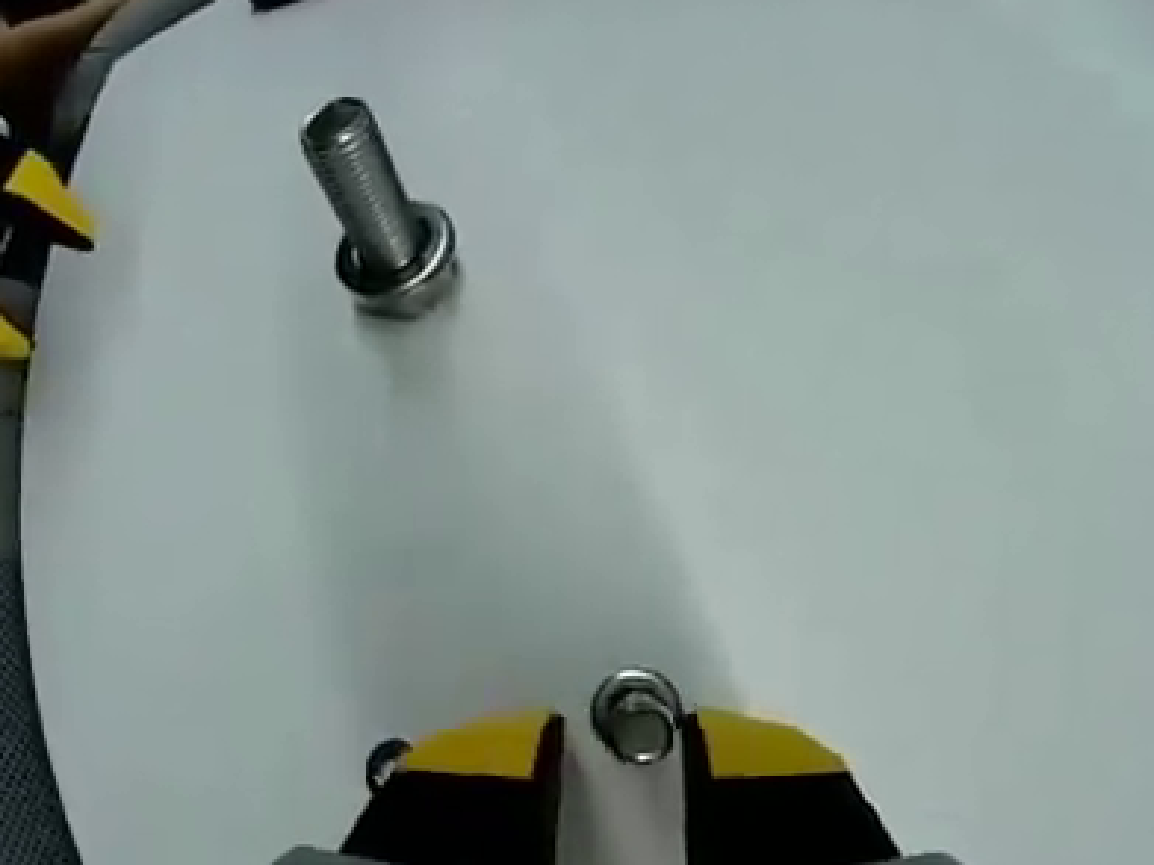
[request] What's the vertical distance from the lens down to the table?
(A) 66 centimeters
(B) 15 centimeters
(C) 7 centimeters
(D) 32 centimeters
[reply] B
